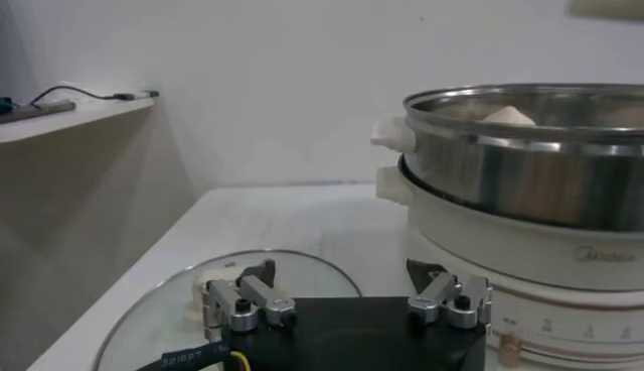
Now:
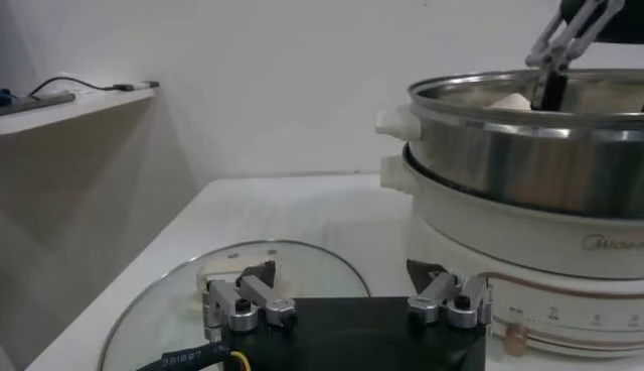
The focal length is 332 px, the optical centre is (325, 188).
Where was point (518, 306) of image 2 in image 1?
[512, 318]
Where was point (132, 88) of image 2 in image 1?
[132, 97]
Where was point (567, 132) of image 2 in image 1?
[558, 146]
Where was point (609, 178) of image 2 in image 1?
[598, 192]
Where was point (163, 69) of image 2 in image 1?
[162, 78]
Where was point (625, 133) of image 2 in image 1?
[614, 148]
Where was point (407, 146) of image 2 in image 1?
[402, 158]
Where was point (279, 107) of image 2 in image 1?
[277, 117]
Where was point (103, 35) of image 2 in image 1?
[104, 45]
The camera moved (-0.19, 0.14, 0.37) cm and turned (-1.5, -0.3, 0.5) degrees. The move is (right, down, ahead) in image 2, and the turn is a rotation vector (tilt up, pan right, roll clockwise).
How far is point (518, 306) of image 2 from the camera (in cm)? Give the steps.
Same point in image 1: (512, 318)
Lens distortion: small
With the camera's turn undone = (512, 318) rotated by (1.5, 0.3, -0.5) degrees = (514, 307)
Shift in x = 514 − 518 = -4 px, too small to triangulate
Estimated depth ≈ 28.6 cm
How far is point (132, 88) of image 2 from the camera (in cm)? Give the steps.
Same point in image 1: (132, 97)
Lens distortion: small
With the camera's turn undone = (132, 97) rotated by (1.5, 0.3, -0.5) degrees = (132, 90)
Shift in y = 90 − 88 = 2 px, too small to triangulate
Estimated depth ≈ 64.4 cm
